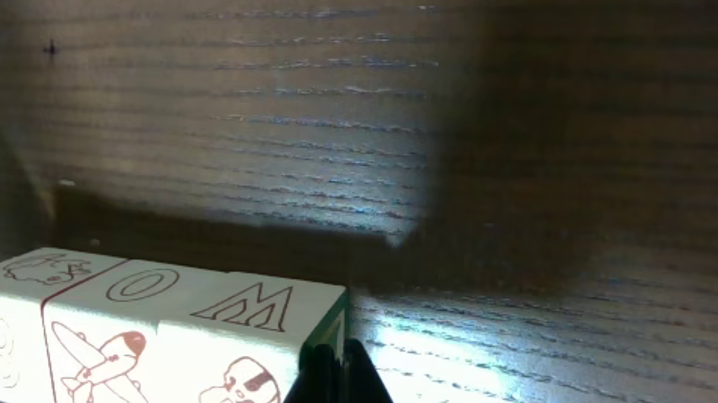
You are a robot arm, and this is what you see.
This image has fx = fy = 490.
is pixel (x=123, y=396) further away than 7.3 centimetres from cam -> Yes.
Checking: how far is pixel (x=552, y=113) from my camera right now? Tell me briefly. -> The camera is separated from pixel (x=552, y=113) by 9.4 centimetres.
does the camera sit more than 8 centimetres from pixel (x=281, y=109) -> Yes.
